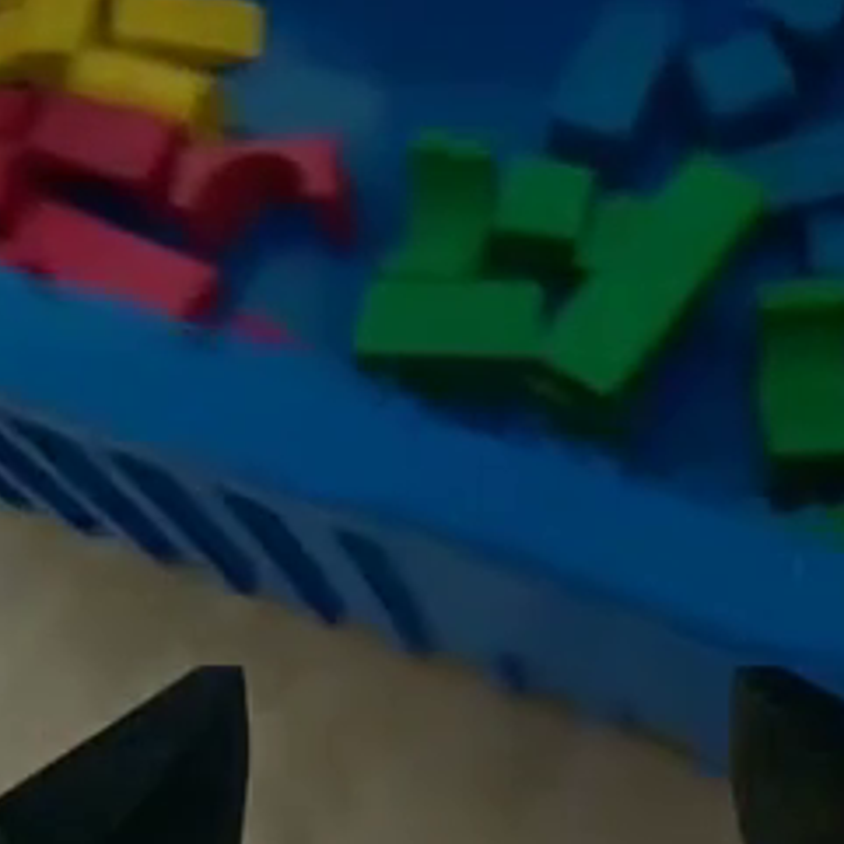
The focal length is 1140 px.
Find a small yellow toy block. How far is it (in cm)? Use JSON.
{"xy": [194, 26], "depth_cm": 46.9}
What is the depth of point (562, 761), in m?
0.34
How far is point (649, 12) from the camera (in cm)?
40.7
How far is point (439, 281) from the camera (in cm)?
37.9
